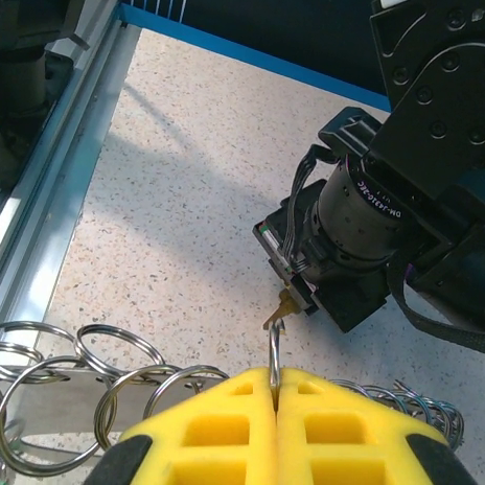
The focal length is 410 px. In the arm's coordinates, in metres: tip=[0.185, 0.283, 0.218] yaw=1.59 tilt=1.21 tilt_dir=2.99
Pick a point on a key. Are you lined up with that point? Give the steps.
Key: pixel (286, 307)
Where the gripper would land if lowered straight down: below the picture
Gap right in the picture ≈ 0.096 m
Gap up in the picture ≈ 0.157 m
Picture right, in the arm's axes = (cos(yaw), sin(yaw)) = (cos(1.59), sin(1.59)) = (-0.019, 1.000)
Picture up, in the arm's axes = (-sin(yaw), cos(yaw)) = (-1.000, -0.019)
Move = gap right × picture right + gap up × picture up = 0.096 × (-0.019, 1.000) + 0.157 × (-1.000, -0.019) = (-0.159, 0.093) m
Target = tip + move = (0.185, 0.283) + (-0.159, 0.093) = (0.026, 0.376) m
Distance to move = √((-0.159)² + 0.093²) = 0.184 m
Lined up (within 0.02 m)? 0.184 ≥ 0.02, so no
